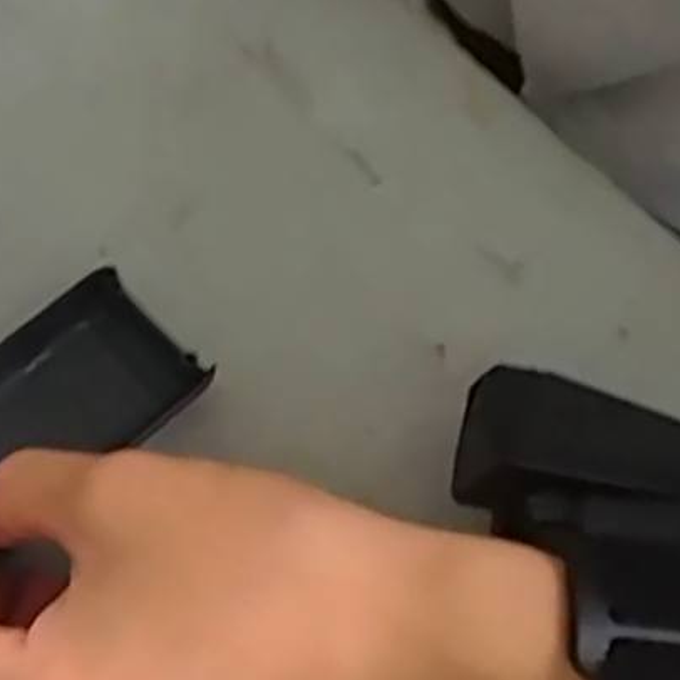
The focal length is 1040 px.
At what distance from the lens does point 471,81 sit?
0.297m

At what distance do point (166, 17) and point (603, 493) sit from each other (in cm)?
18.5

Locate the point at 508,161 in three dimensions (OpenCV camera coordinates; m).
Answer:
(0.043, -0.046, 0.290)

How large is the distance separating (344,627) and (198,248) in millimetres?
132

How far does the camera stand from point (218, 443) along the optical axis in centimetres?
26.8

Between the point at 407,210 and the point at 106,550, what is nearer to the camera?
the point at 106,550

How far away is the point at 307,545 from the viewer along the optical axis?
188mm

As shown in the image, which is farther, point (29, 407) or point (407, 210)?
point (407, 210)

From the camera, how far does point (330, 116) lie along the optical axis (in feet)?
0.965

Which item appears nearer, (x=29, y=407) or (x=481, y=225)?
(x=29, y=407)

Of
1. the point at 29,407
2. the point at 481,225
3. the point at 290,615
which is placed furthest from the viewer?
the point at 481,225

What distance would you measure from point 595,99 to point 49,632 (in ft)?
0.706

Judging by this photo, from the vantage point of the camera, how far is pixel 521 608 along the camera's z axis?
0.187 metres

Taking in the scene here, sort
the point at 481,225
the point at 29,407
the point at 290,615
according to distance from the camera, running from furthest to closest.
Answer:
the point at 481,225 → the point at 29,407 → the point at 290,615

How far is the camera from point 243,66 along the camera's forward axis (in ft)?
0.989

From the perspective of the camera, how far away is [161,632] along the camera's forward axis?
17.9cm

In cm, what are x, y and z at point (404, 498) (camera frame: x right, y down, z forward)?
(1.6, 4.0, 25.8)

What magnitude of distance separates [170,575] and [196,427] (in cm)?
8.7

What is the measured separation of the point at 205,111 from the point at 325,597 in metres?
0.161

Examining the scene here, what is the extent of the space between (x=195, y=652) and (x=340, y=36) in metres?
0.185

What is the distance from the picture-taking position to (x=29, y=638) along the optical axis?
18.2 cm

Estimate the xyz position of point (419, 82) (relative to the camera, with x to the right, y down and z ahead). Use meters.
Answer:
(0.020, -0.068, 0.296)

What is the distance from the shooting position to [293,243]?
286 millimetres
